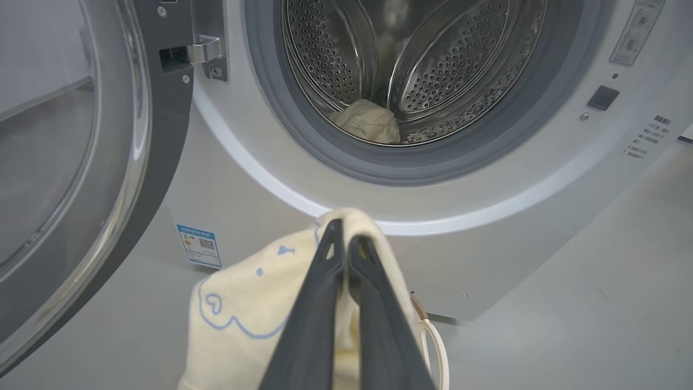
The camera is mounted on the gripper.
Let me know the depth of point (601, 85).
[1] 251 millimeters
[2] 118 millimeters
[1]
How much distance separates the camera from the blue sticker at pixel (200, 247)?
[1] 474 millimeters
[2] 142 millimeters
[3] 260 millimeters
[1]
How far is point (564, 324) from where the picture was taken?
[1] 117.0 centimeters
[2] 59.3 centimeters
[2]
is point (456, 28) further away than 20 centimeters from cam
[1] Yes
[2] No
[1]
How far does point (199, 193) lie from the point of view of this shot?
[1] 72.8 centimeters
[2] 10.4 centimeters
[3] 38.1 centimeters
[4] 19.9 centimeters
[3]
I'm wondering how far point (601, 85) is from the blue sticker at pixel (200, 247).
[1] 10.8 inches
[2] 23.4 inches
[2]
